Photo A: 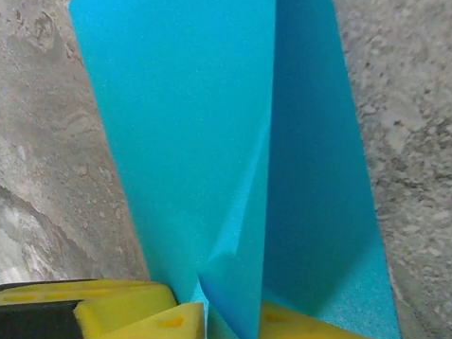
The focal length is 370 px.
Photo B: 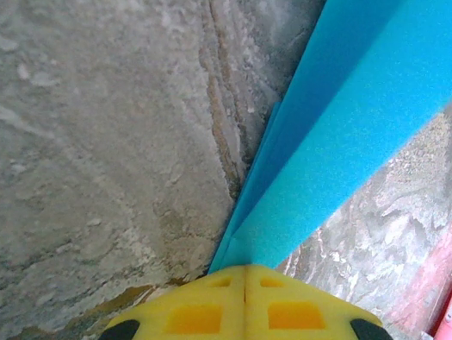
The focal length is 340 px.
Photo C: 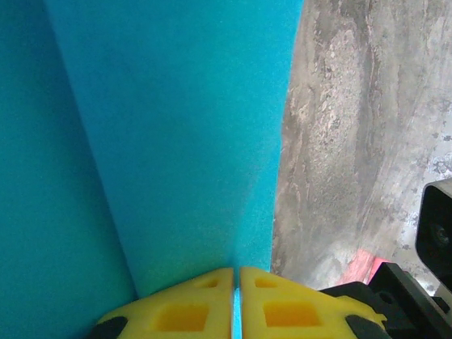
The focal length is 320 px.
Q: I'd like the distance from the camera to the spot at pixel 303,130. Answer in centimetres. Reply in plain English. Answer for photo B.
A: About 7.7 cm from the camera.
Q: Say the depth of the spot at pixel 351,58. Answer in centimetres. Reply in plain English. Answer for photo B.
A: Roughly 7.1 cm.
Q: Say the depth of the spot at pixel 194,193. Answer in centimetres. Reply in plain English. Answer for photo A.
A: The depth is 11.7 cm.
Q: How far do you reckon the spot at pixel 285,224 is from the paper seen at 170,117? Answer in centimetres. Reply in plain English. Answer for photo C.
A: approx 8.5 cm
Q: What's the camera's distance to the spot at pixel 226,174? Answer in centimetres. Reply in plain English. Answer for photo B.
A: It's about 7.8 cm away.
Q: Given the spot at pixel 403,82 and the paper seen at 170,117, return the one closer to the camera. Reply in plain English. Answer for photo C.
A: Looks like the paper seen at 170,117.
